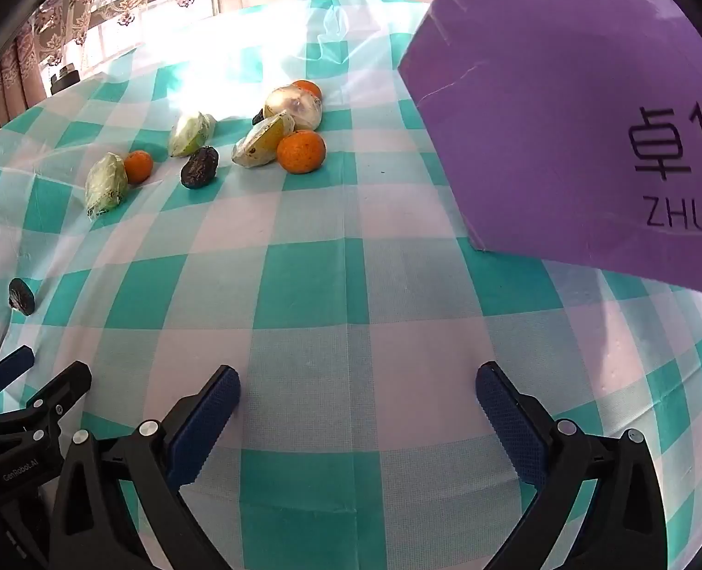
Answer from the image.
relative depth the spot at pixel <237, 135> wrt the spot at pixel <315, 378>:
16 centimeters
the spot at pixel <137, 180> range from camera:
23 centimeters
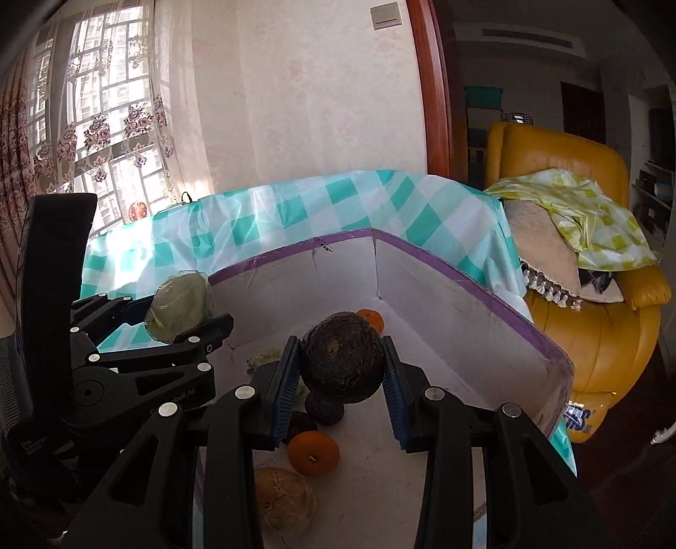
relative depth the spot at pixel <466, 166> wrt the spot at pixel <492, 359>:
54 centimeters
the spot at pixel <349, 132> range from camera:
73 centimeters
